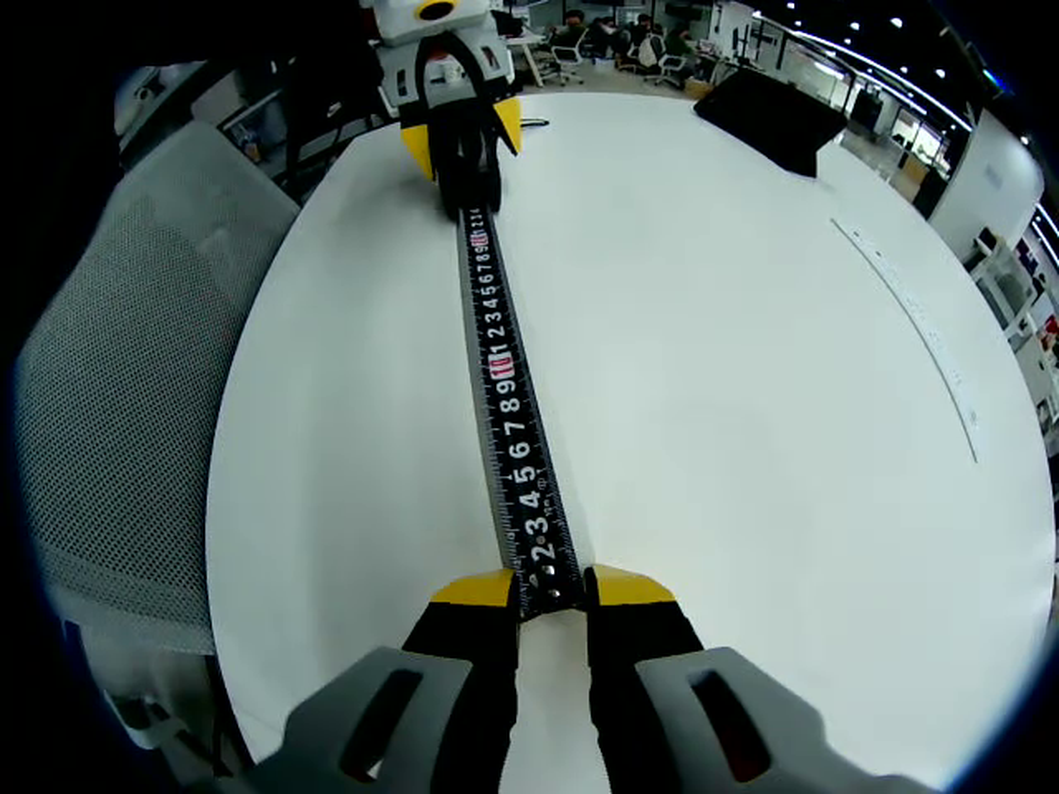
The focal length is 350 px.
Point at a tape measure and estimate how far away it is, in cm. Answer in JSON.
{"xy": [527, 503], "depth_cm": 13.3}
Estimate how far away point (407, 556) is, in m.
0.130
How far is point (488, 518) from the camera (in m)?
0.137
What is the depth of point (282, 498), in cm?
14.2
